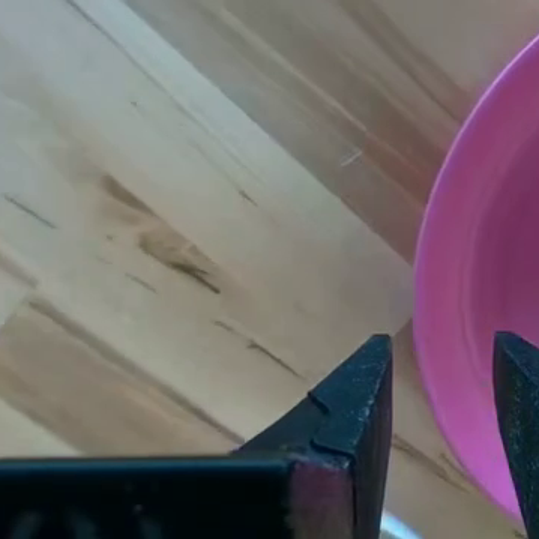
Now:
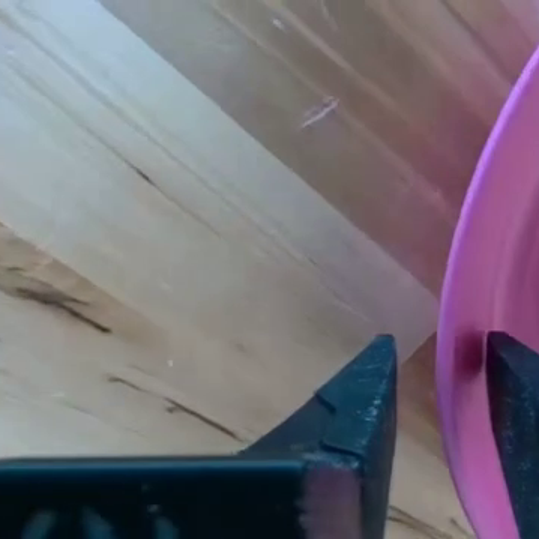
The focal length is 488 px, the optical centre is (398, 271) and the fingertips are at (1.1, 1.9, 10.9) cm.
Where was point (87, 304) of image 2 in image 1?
[208, 273]
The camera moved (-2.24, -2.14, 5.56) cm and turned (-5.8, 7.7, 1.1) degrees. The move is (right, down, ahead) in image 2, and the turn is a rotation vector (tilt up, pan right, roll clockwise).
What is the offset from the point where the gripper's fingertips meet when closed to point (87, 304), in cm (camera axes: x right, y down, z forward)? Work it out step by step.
Match in image 1: (208, 273)
Lens distortion: small
Without the rotation = (208, 273) rotated by (5.8, -7.7, -1.1) degrees = (126, 226)
Parallax in y = 226 − 304 = -78 px
Pixels from centre = 226 − 271 = -45 px
Depth = (focal length × move down − pixels from centre × move ahead) / parallax = (488 × (-2.14) − (-45) × 5.56) / (-78) = (-1044.32 − (-250.2)) / (-78) = -794.12 / (-78) = 10.2 cm
Right of the camera = (x − centre x) × depth / focal length = (87 − 398) × 10.2 / 488 = -6.5 cm
Down from the camera = (y − centre y) × depth / focal length = (304 − 271) × 10.2 / 488 = 0.7 cm
From the fingertips = (right, down, depth) − fingertips = (-6.5, 0.7, 10.2) − (1.1, 1.9, 10.9) = (-7.6, -1.2, -0.7) cm
Between the fingers? no
